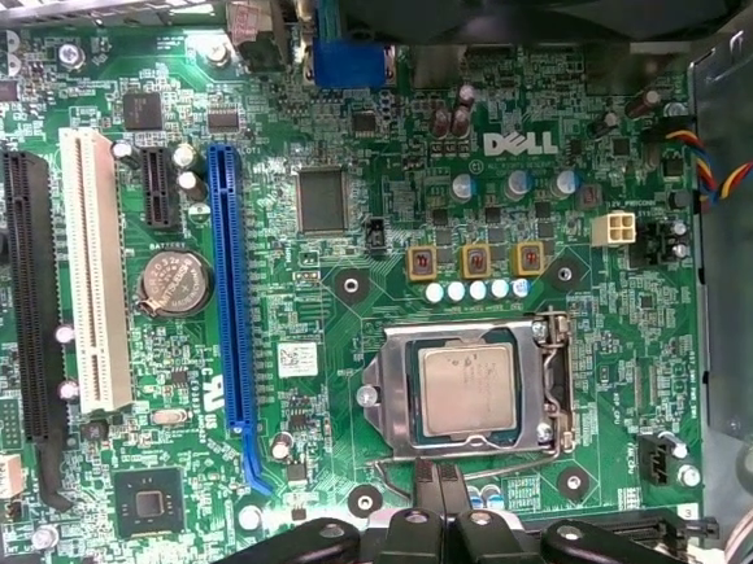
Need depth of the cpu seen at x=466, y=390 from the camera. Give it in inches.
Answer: 6.9
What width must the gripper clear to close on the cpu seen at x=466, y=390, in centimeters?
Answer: 3.2
